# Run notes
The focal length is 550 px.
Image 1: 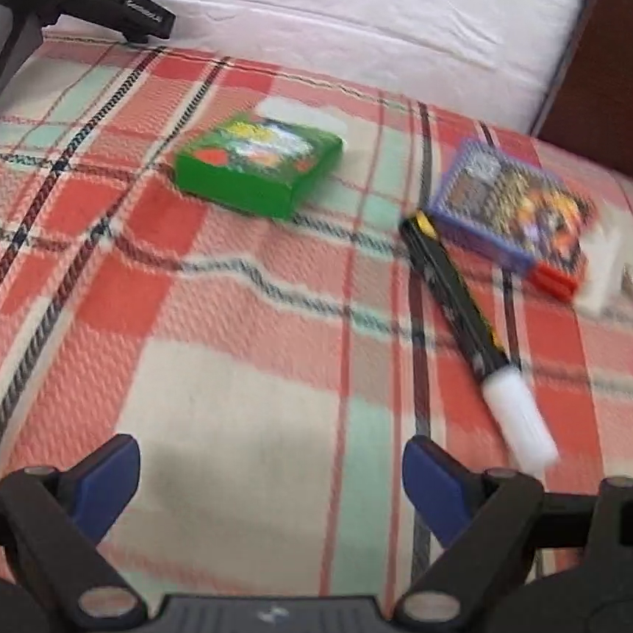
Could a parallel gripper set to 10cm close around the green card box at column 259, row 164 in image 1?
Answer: yes
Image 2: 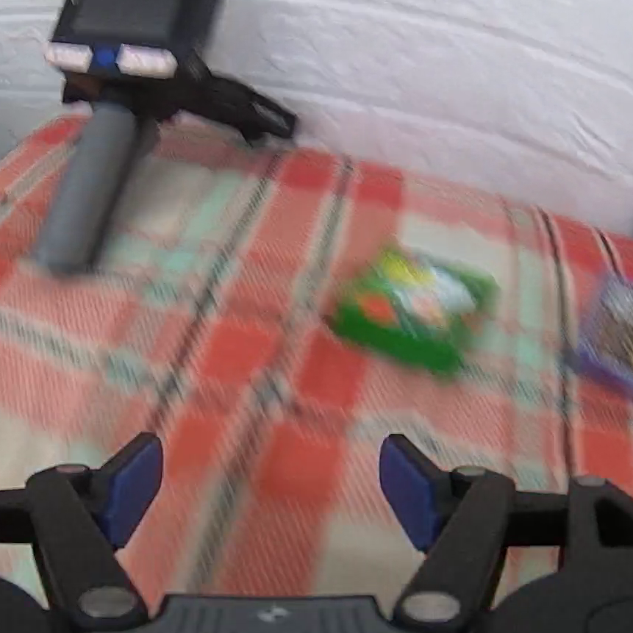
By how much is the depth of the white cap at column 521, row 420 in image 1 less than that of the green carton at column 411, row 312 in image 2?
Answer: 4.3cm
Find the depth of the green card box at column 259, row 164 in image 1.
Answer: 24.0cm
